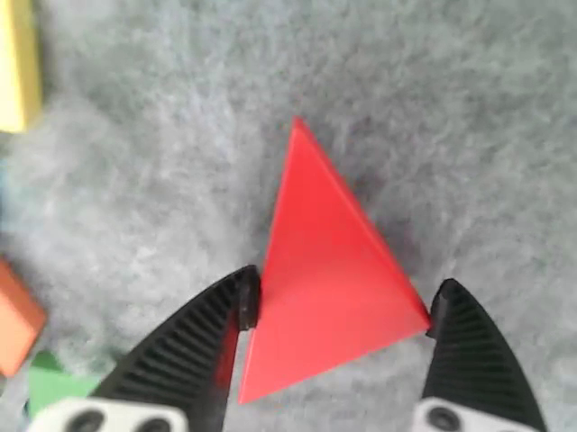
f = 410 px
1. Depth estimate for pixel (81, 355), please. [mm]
157 mm.
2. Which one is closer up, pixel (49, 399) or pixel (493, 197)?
Pixel (493, 197).
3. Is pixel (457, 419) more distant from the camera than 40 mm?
Yes.
